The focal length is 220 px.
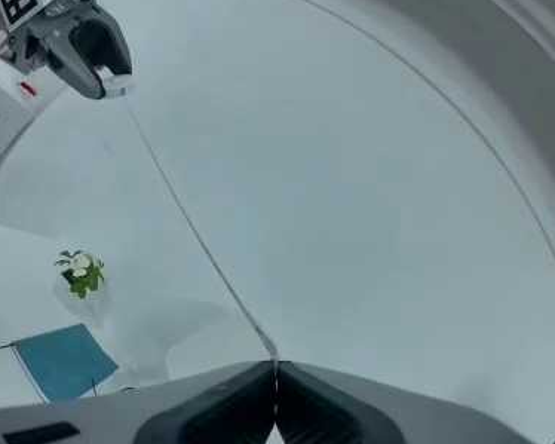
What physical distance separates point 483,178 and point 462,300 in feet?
1.49

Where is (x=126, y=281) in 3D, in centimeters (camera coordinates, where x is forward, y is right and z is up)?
(52.0, -40.2, -14.8)

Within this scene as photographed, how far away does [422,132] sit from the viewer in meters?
0.68

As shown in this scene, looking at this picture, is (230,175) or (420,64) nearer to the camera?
(230,175)

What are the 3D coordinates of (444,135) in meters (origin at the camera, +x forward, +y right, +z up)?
(0.687, 0.593, 0.326)

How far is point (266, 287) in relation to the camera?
52.8cm

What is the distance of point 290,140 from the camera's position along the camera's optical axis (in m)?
0.65

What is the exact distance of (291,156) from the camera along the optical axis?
0.63 m

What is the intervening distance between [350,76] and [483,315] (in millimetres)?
919

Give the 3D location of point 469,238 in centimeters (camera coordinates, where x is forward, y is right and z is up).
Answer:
(57.8, 60.3, -3.4)

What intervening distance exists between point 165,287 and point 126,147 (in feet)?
1.53

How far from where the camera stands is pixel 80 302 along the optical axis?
46.8 centimetres

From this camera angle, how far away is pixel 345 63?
30.11 inches

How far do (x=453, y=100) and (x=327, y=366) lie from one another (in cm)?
109.4

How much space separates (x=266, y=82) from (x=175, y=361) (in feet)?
2.73

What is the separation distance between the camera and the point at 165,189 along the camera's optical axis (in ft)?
1.96

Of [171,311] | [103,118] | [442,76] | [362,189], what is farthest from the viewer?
[442,76]

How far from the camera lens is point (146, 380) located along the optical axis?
440 millimetres

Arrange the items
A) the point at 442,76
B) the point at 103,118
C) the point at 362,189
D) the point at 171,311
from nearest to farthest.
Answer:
1. the point at 171,311
2. the point at 362,189
3. the point at 103,118
4. the point at 442,76

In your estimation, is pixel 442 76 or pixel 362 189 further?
pixel 442 76

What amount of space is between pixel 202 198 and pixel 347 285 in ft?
1.46

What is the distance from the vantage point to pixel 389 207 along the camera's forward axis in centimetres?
59.8
